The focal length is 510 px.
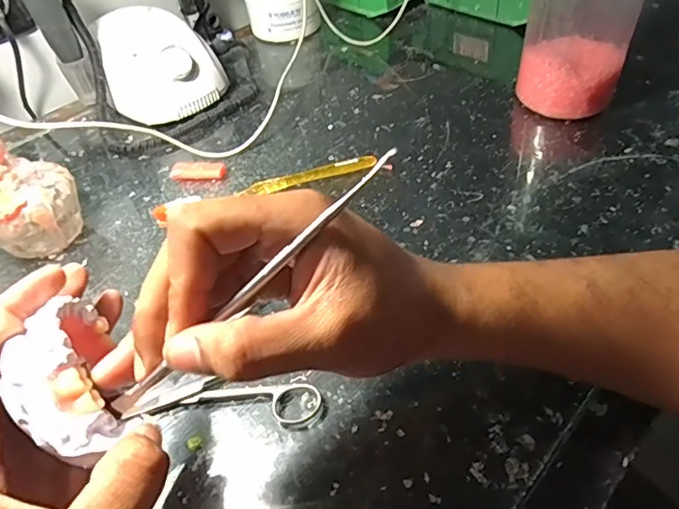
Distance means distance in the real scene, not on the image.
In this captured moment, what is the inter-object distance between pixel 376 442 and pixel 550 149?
1.025ft

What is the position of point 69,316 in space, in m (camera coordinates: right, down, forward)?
(-0.114, 0.026, 0.227)

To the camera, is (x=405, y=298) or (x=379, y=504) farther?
(x=379, y=504)

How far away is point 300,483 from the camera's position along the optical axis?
28.3 cm

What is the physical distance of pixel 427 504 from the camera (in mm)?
268

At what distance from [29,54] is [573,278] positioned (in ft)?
1.942

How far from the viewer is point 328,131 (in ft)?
1.657

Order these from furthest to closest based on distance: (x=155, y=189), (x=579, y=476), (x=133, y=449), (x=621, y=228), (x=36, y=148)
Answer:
(x=36, y=148) → (x=155, y=189) → (x=621, y=228) → (x=579, y=476) → (x=133, y=449)

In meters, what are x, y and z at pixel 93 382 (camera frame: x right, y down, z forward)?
(-0.094, 0.048, 0.206)

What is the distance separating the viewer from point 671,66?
20.42 inches

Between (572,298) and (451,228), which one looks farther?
(451,228)

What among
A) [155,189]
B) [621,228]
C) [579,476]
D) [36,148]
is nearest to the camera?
[579,476]

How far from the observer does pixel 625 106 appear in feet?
1.564

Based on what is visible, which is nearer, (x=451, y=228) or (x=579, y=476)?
(x=579, y=476)

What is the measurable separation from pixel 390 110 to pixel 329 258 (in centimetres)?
36.0

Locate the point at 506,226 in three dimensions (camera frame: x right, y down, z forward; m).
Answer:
(0.131, -0.022, 0.391)

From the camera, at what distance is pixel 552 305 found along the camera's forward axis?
0.756 feet

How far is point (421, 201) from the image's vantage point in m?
0.421

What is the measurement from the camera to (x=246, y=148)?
1.625 feet

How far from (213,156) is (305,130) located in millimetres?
93

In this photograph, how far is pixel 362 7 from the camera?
0.678 metres

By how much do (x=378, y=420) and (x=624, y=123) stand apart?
1.210 feet

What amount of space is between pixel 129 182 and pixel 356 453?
0.331 meters
